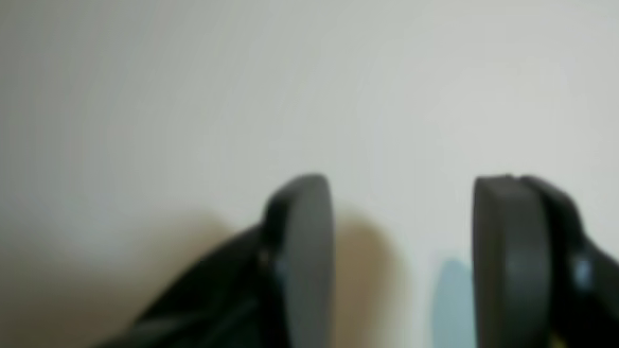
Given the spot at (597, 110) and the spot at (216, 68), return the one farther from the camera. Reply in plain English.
The more distant is the spot at (216, 68).

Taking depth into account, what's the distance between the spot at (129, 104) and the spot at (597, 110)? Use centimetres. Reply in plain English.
Close to 16.6 cm.

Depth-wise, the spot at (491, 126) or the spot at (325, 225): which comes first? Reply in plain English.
The spot at (325, 225), by the look of it.

